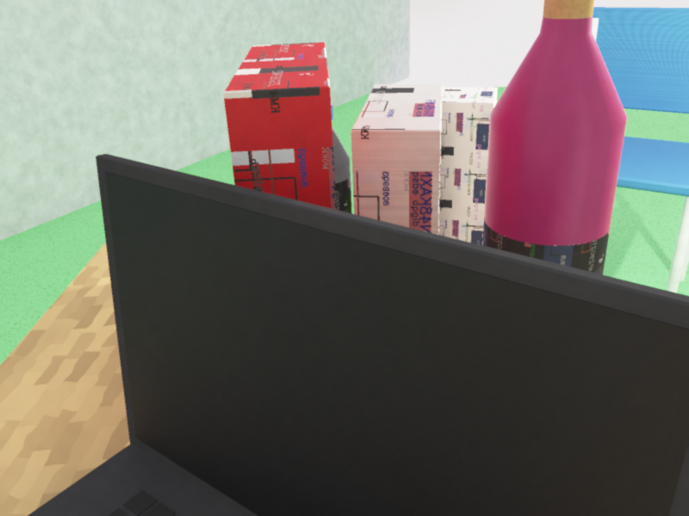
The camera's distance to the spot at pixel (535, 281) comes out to 0.24m.
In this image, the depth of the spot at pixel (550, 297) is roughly 0.24m.
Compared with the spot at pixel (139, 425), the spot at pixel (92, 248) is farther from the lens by 2.10m.
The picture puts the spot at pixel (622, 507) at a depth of 0.25m.
